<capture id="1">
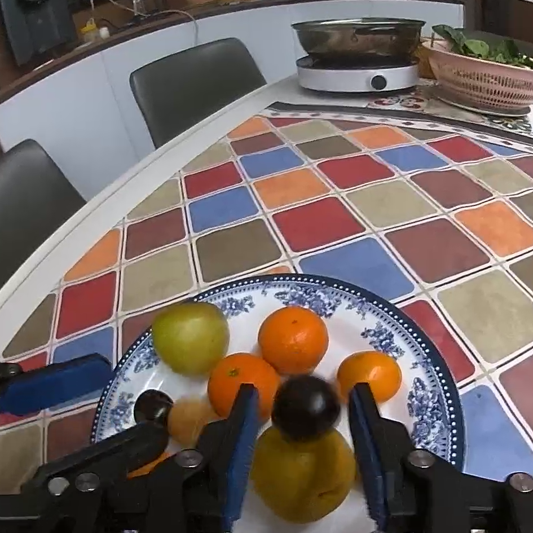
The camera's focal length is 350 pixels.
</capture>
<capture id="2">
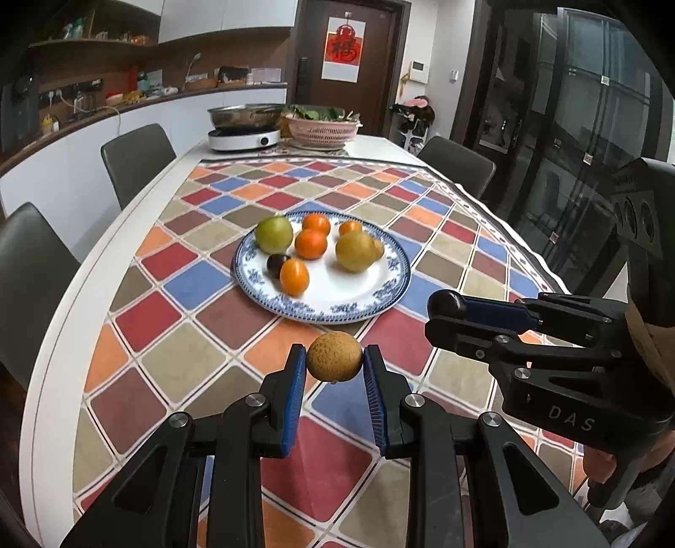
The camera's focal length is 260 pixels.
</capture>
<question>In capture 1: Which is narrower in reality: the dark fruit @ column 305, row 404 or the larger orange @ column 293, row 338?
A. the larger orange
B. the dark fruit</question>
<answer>B</answer>
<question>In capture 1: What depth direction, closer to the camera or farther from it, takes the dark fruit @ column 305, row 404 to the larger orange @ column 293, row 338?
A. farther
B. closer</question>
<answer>A</answer>
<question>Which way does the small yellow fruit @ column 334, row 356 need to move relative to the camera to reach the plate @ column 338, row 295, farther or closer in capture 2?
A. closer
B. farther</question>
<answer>B</answer>
